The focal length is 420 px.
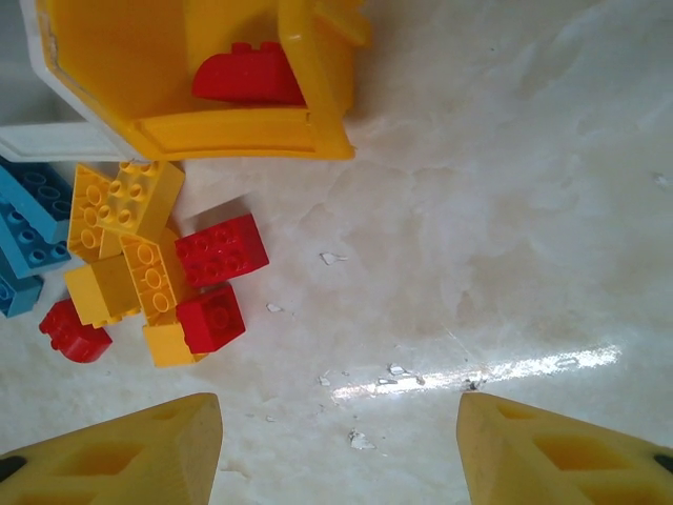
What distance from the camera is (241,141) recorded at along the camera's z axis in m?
0.20

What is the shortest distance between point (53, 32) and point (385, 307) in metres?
0.20

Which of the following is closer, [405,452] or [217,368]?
[405,452]

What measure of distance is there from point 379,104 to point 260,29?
0.248 feet

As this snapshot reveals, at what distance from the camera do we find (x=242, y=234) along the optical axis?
0.763 feet

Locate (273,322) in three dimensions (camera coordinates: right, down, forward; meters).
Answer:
(-0.039, 0.041, 0.258)

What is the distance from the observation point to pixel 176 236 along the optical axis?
0.26m

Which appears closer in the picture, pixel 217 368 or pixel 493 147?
pixel 493 147

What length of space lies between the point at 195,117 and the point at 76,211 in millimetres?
141

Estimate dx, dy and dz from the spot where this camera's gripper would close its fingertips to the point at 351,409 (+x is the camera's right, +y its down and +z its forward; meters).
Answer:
(0.008, 0.057, 0.157)

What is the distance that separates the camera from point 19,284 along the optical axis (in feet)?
1.07

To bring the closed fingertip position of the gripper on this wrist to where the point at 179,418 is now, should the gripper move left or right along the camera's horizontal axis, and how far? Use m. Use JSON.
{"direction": "left", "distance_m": 0.030}

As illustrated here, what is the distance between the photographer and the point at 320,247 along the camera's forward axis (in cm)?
23.3

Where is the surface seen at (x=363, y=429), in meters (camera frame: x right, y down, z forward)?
(0.016, 0.105, 0.251)

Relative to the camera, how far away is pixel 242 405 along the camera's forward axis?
28.5cm

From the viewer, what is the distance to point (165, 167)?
242mm

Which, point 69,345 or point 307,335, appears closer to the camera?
point 307,335

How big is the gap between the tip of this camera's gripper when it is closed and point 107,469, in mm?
46

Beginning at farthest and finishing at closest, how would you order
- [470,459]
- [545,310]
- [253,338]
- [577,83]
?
[253,338], [545,310], [577,83], [470,459]

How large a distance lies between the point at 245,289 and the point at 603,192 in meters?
0.20

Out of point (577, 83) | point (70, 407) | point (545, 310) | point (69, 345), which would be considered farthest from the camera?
point (70, 407)

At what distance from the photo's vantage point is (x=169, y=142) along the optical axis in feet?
0.69

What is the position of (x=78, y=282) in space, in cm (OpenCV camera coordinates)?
(-17.3, 1.7, 27.4)

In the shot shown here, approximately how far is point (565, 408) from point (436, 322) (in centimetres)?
7.4

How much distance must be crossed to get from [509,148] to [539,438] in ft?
0.48

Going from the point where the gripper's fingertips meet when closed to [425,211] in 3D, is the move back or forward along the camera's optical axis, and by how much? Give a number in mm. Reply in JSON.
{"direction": "forward", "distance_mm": 112}

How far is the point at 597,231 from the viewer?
0.586 feet
